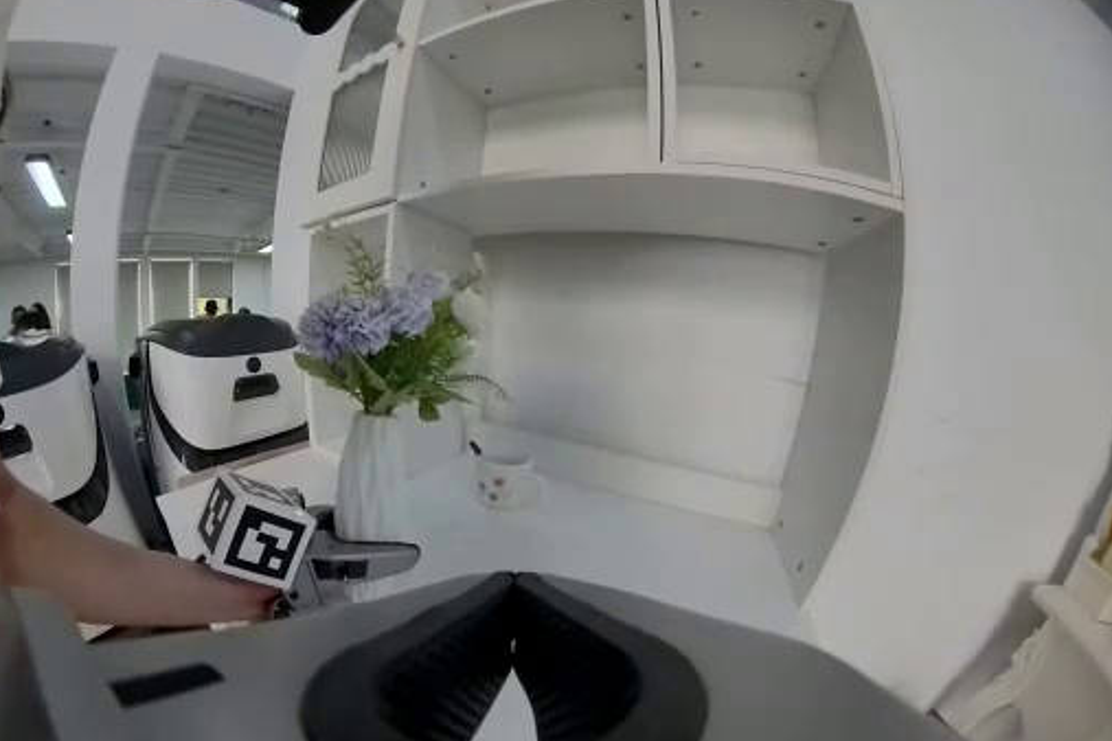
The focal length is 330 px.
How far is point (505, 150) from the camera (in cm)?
59.1
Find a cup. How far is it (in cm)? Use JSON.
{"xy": [507, 483], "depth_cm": 53.1}
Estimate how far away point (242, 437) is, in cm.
87.4
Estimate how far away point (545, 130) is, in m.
0.55
